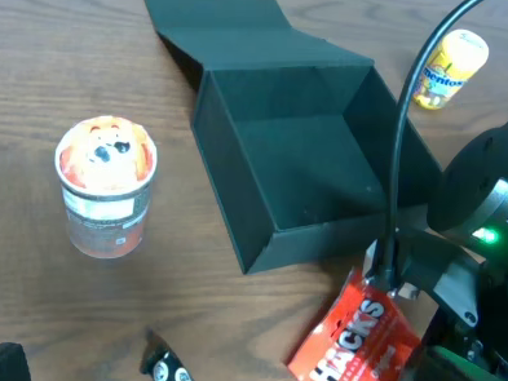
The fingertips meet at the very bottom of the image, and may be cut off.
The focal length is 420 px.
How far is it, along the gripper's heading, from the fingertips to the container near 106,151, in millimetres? 221
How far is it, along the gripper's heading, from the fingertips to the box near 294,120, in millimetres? 425
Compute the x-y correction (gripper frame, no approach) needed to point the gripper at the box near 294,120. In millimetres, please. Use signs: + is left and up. (-90, -42)
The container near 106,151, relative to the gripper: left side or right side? left
